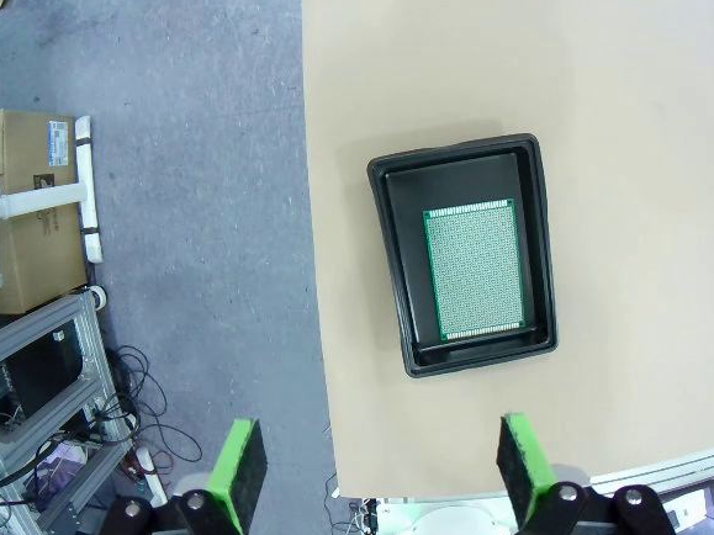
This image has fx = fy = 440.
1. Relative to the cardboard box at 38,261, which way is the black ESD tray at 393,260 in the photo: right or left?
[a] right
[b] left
a
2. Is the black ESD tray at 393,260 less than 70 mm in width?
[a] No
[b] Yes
a
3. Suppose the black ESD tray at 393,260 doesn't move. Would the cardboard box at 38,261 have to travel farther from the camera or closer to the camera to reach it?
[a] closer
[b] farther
a
